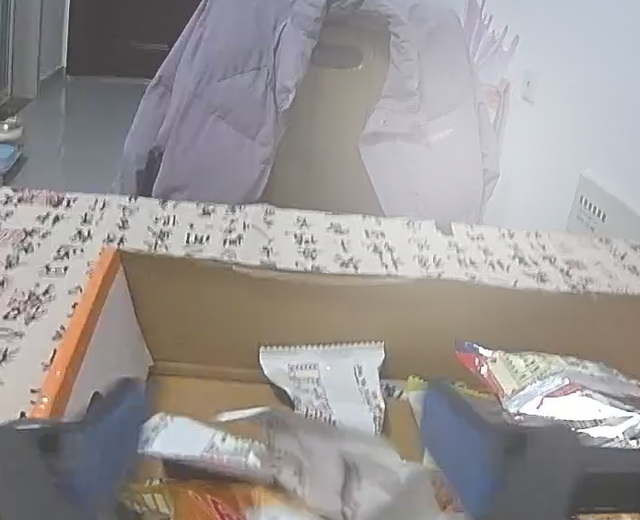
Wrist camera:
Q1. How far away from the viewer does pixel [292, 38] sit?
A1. The depth is 1.04 m.

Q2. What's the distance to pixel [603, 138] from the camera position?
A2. About 1.44 m from the camera.

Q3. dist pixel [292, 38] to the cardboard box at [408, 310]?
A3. I get 0.80 m.

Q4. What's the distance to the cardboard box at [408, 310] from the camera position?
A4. Around 0.34 m.

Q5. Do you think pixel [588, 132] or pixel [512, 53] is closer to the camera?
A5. Pixel [588, 132], I think.

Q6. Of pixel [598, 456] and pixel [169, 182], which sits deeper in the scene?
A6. I think pixel [169, 182].

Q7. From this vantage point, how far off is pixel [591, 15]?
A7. The depth is 1.48 m.

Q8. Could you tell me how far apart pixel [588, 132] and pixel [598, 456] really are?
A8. Straight line: 1.57 m.

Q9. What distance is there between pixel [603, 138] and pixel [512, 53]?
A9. 0.61 m

